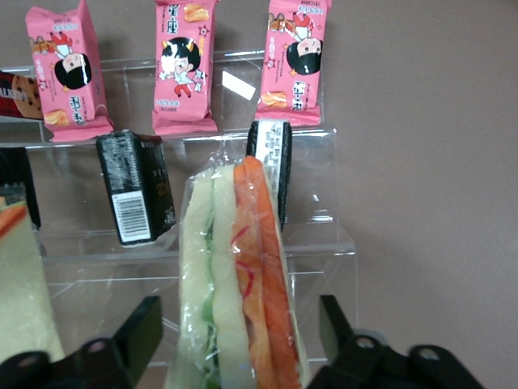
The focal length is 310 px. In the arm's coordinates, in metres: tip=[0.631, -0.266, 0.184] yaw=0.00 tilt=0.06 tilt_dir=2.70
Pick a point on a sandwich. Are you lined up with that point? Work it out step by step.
Sandwich: pixel (240, 284)
Spot straight below the gripper: (242, 302)
Offset right in the image ≈ 0.001 m
Offset up in the image ≈ 0.016 m
Image right, in the arm's axes = (cos(yaw), sin(yaw)) = (cos(0.00), sin(0.00)) = (1.000, 0.000)
Image up, in the arm's axes = (-sin(yaw), cos(yaw)) = (0.000, 1.000)
Move = offset right * image right + offset up * image up = 0.001 * (1.000, 0.000) + 0.016 * (0.000, 1.000) = (0.001, 0.016) m
Goal = tip + move = (0.631, -0.266) + (0.001, 0.016) = (0.632, -0.250) m
Distance to move = sqrt(0.001^2 + 0.016^2) = 0.016 m
Lined up (within 0.02 m)? 0.016 < 0.02, so yes
